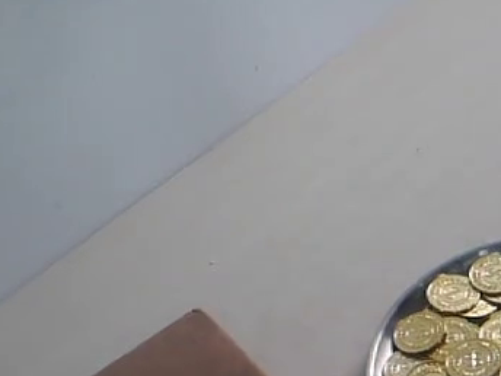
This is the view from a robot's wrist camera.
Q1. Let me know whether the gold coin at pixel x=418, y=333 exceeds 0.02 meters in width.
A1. yes

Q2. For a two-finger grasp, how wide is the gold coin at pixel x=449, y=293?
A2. ~0.034 meters

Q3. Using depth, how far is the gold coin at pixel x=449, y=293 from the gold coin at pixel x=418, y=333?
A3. ~0.037 meters

